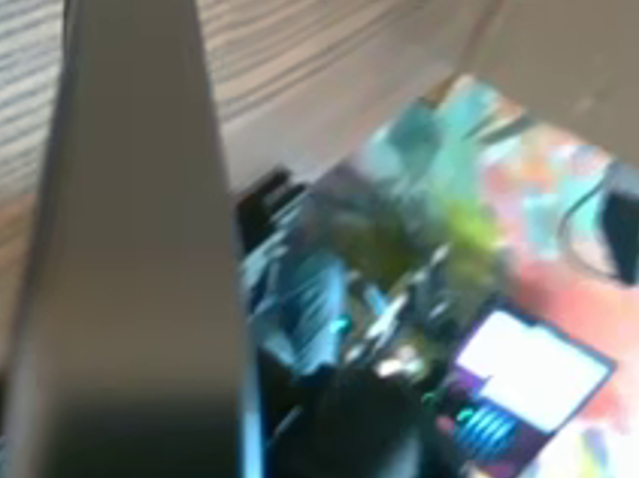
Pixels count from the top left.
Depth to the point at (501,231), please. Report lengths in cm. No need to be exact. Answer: Close to 268 centimetres.
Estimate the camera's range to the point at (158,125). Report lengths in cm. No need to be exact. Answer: 8 centimetres.
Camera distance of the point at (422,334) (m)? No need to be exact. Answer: The depth is 2.75 metres.
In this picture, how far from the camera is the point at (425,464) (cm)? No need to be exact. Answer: Estimated at 47 centimetres.
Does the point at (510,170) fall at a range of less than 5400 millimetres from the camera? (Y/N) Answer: Y.
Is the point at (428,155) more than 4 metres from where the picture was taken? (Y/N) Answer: N.
